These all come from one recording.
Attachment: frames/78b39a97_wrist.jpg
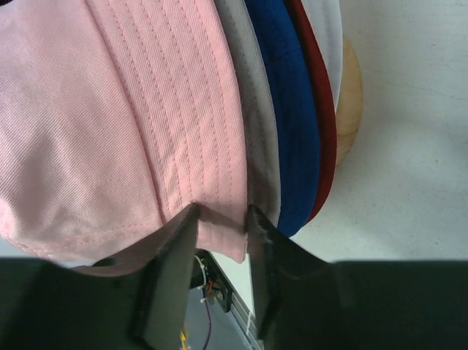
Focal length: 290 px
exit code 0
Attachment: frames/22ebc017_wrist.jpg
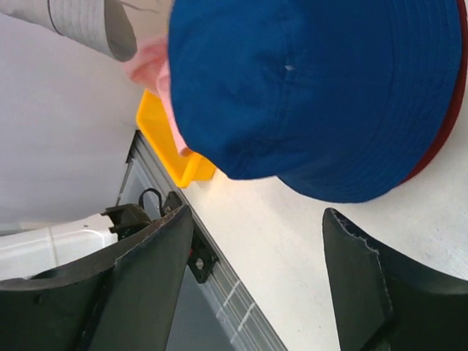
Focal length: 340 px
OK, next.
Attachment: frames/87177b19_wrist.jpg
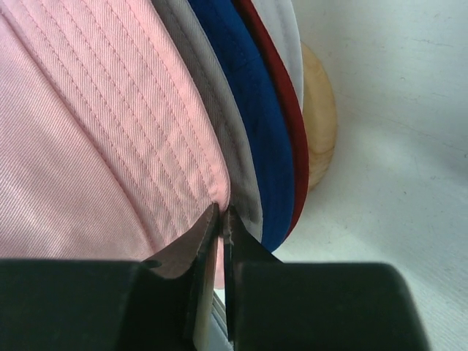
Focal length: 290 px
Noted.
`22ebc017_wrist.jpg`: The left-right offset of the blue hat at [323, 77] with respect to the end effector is 3.7 cm right.
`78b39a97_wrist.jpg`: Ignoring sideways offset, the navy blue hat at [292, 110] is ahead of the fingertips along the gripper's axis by 2.7 cm.
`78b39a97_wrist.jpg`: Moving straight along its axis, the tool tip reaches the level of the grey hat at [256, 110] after 2.1 cm.
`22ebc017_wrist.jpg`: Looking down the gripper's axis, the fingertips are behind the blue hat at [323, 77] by 8.9 cm.
